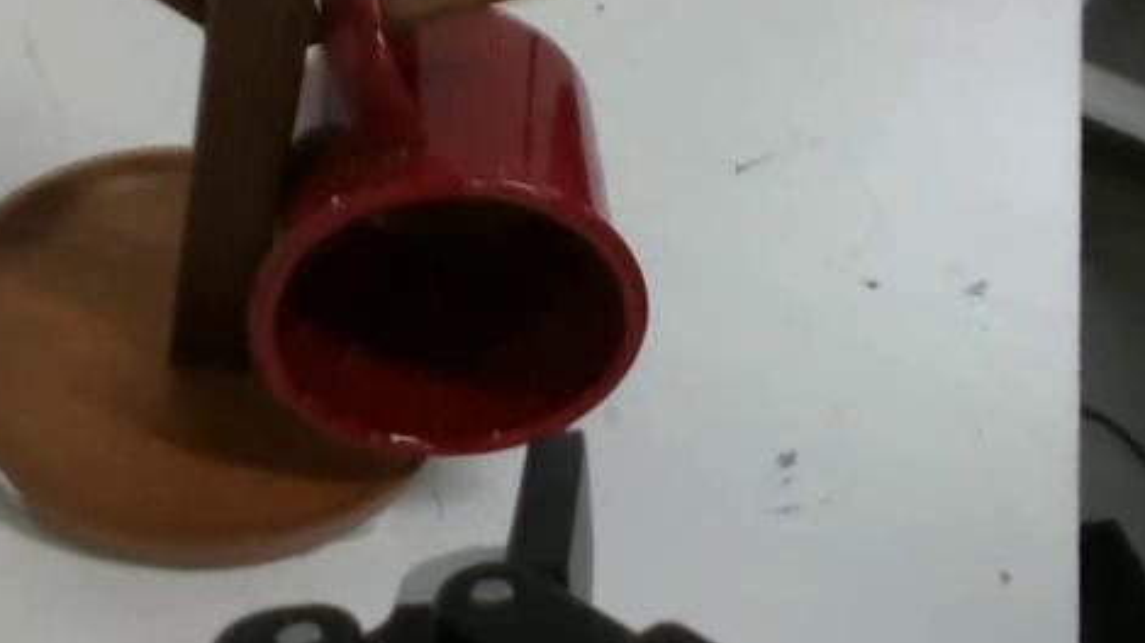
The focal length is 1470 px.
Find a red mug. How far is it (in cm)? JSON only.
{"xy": [449, 298], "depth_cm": 43.6}
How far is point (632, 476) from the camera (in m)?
0.47
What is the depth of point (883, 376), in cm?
53.7
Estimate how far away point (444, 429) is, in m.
0.40
